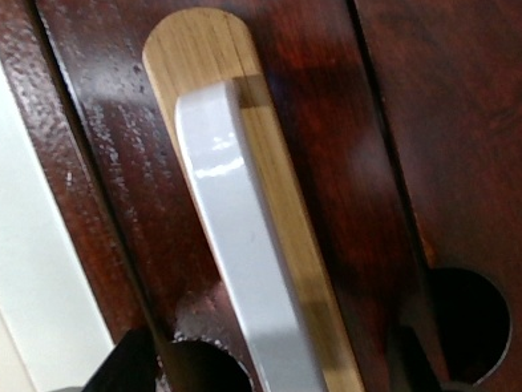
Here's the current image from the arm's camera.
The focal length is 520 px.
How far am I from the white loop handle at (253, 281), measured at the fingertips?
0.051m

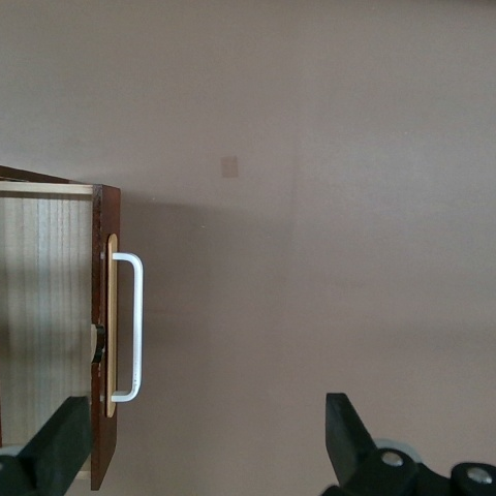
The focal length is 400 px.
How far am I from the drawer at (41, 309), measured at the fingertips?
0.358m

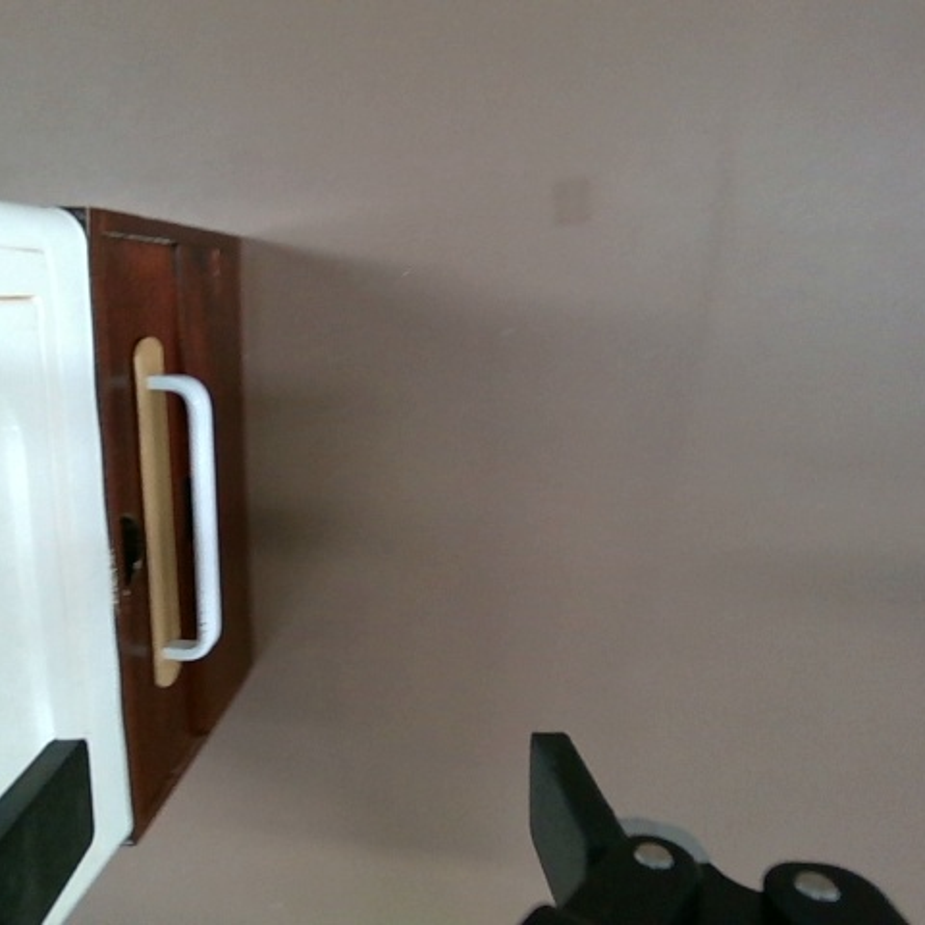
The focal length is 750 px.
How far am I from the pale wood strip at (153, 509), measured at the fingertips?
0.279m

